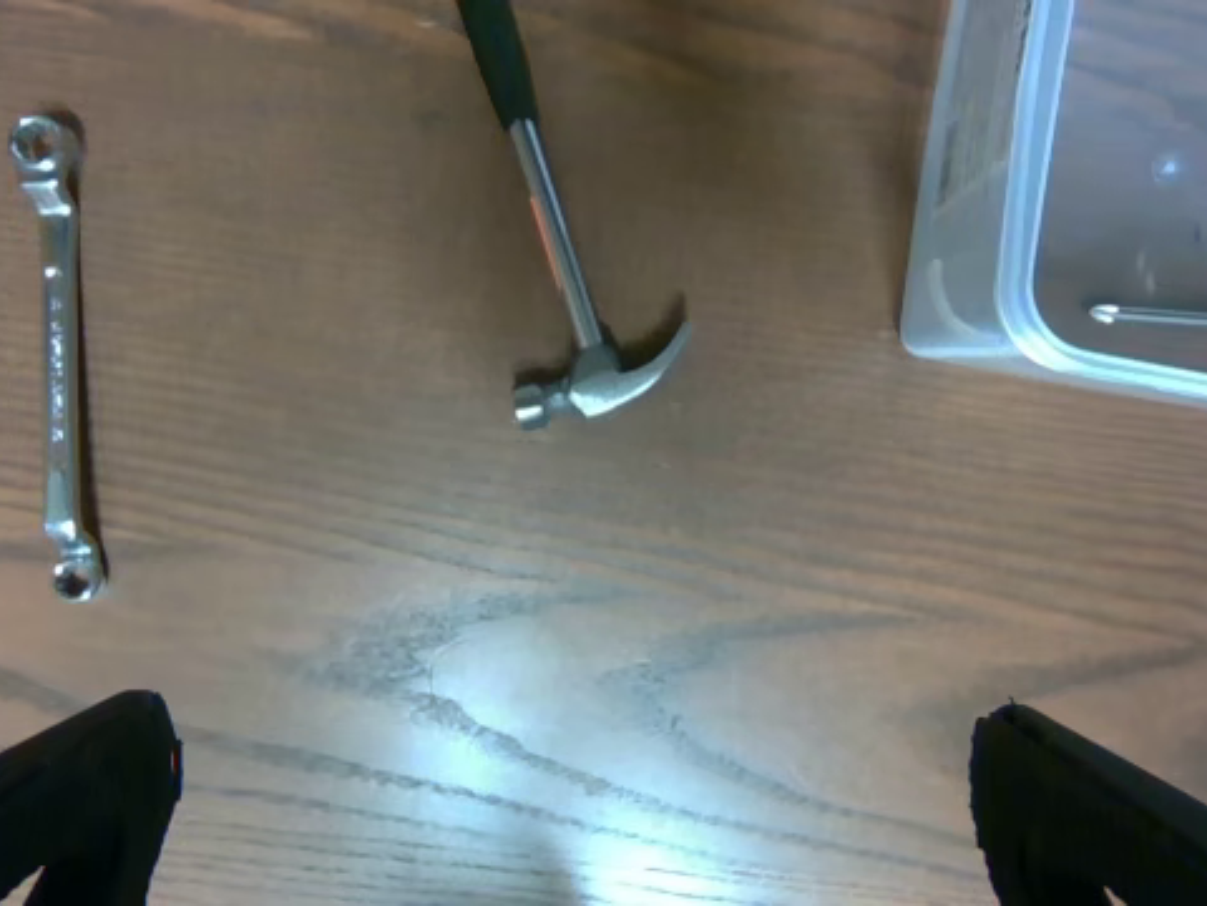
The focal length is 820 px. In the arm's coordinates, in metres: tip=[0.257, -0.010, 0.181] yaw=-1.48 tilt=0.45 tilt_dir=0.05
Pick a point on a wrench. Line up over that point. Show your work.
Wrench: at (49, 152)
Going straight down, the gripper lands at: (561, 547)
Gap right in the image ~ -0.181 m
Gap up in the image ~ 0.135 m
Image right, in the arm's axes = (cos(yaw), sin(yaw)) = (cos(-1.48), sin(-1.48)) = (0.091, -0.996)
Image up, in the arm's axes = (-sin(yaw), cos(yaw)) = (0.996, 0.091)
Move = gap right * image right + gap up * image up = -0.181 * (0.091, -0.996) + 0.135 * (0.996, 0.091) = (0.118, 0.193) m
Target = tip + move = (0.257, -0.010) + (0.118, 0.193) = (0.375, 0.183) m
Distance to move = sqrt(0.118**2 + 0.193**2) = 0.226 m
Lined up before moving (within 0.02 m)? 0.226 >= 0.02, so no
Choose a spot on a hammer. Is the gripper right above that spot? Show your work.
Hammer: at (597, 388)
Going straight down, the gripper lands at: (561, 547)
Gap right in the image ~ 0.011 m
Gap up in the image ~ 0.055 m
Image right, in the arm's axes = (cos(yaw), sin(yaw)) = (cos(-1.48), sin(-1.48)) = (0.091, -0.996)
Image up, in the arm's axes = (-sin(yaw), cos(yaw)) = (0.996, 0.091)
Move = gap right * image right + gap up * image up = 0.011 * (0.091, -0.996) + 0.055 * (0.996, 0.091) = (0.056, -0.006) m
Target = tip + move = (0.257, -0.010) + (0.056, -0.006) = (0.313, -0.016) m
Distance to move = sqrt(0.056**2 + (-0.006)**2) = 0.056 m
Lined up (within 0.02 m)? 0.056 >= 0.02, so no
